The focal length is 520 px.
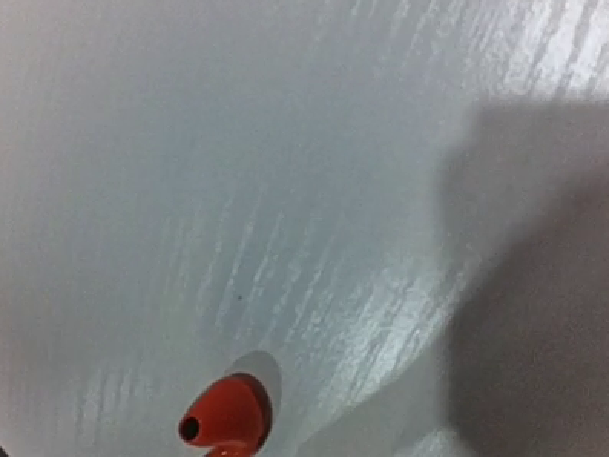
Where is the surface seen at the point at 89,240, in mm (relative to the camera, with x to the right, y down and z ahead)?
(-51, 2, 118)

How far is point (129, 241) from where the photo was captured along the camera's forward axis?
4.36 inches

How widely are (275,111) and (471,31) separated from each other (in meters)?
0.035

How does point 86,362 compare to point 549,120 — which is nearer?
point 549,120

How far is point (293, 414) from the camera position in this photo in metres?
0.097

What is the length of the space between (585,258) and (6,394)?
179 mm

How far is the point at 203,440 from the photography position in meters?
0.093

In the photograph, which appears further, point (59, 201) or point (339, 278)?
point (59, 201)

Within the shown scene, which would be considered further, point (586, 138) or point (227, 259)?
point (227, 259)

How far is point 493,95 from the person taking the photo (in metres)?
0.071

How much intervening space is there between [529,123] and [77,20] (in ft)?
0.330

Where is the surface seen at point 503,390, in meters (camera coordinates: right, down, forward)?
(0.032, 0.025, 0.077)

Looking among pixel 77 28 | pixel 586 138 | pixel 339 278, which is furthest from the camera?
pixel 77 28

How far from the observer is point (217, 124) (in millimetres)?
95

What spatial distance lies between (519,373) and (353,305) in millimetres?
30

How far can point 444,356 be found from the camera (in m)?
0.081

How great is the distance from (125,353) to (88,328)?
0.014 m

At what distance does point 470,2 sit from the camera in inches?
2.77

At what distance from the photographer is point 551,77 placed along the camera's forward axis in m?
0.067

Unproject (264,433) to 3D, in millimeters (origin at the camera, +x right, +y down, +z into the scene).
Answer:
(-8, 41, 100)

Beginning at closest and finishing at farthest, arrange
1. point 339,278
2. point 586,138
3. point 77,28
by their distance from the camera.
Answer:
point 586,138 < point 339,278 < point 77,28

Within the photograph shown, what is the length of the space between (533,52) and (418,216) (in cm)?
3.1

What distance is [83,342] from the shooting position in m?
0.126
